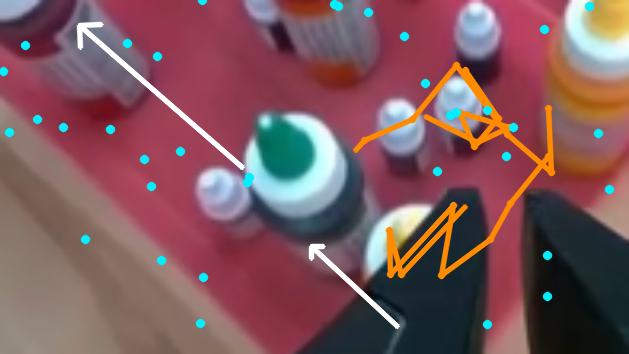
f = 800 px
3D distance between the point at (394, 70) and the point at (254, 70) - 6.2 centimetres.
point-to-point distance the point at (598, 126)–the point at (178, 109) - 18.3 centimetres.
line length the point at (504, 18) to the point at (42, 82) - 19.0 centimetres.
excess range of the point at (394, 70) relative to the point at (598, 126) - 8.4 centimetres.
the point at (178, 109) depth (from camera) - 35.8 centimetres.
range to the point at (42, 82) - 32.8 centimetres.
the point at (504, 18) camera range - 33.9 centimetres.
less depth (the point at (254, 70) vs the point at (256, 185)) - The point at (256, 185).
